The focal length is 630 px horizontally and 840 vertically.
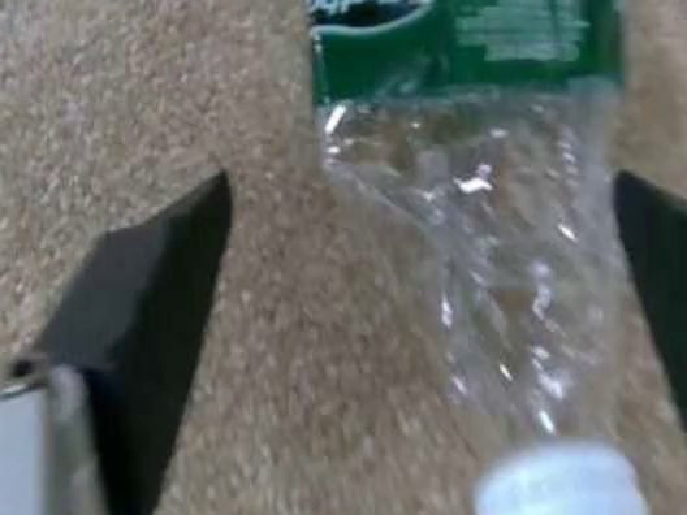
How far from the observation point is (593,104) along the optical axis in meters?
0.170

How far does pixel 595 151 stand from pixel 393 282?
0.062 m

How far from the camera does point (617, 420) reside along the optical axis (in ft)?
0.551

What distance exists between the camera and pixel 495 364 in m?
0.170

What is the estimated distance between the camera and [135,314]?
0.089m

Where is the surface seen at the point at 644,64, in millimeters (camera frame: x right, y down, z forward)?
(91, -44, 183)

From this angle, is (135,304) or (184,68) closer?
(135,304)

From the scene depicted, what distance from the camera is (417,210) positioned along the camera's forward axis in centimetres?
17.7

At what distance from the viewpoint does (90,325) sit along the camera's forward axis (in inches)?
3.43

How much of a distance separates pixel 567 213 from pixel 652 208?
6.1cm

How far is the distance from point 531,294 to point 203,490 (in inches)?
3.74

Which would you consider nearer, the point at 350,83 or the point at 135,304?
the point at 135,304

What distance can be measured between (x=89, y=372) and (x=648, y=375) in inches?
5.75

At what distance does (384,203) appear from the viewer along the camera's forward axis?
179mm

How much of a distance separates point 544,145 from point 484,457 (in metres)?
0.066

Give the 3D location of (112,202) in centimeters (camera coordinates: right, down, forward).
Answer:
(-6.5, -1.2, 18.3)

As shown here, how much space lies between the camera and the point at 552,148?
171 mm

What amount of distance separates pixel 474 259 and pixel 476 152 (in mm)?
22

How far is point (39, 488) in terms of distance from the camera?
6.9cm

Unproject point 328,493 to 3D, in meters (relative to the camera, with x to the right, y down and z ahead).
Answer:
(-0.004, 0.046, 0.166)
